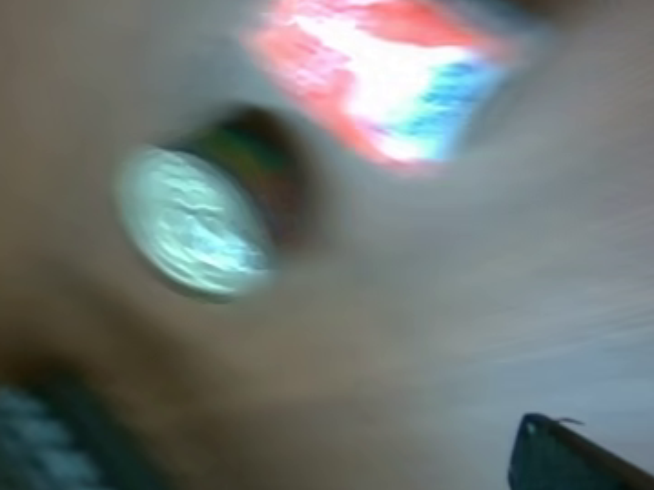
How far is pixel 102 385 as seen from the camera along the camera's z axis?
466 millimetres

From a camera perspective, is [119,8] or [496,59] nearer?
[496,59]

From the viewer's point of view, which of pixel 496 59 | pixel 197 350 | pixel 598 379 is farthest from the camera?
pixel 197 350

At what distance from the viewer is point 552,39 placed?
17.5 cm

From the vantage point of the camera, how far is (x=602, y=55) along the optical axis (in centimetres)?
17.1

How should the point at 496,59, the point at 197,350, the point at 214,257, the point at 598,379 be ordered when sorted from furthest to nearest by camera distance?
the point at 197,350 → the point at 214,257 → the point at 598,379 → the point at 496,59

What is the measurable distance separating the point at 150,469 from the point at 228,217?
31.7cm

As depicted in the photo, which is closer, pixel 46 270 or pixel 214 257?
pixel 214 257

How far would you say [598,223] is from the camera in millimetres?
194

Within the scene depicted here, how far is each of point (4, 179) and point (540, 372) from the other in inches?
14.37

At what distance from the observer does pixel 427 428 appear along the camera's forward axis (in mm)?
280

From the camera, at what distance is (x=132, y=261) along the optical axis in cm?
35.2

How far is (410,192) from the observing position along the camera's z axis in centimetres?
22.3

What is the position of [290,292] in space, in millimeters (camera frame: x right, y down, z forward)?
(-18, 23, 286)

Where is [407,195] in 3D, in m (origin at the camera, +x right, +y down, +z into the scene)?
(0.028, -0.018, 0.225)

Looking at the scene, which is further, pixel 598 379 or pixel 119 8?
pixel 119 8

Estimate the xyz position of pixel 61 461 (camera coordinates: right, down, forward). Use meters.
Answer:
(-0.199, 0.163, 0.422)

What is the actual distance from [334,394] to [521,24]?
19.6cm

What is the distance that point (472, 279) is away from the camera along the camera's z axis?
0.228 m

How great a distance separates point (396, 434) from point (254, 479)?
5.70 inches

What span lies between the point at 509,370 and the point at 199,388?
210 mm

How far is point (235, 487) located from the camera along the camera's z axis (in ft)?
1.358

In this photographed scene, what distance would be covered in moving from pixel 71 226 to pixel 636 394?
0.322 m
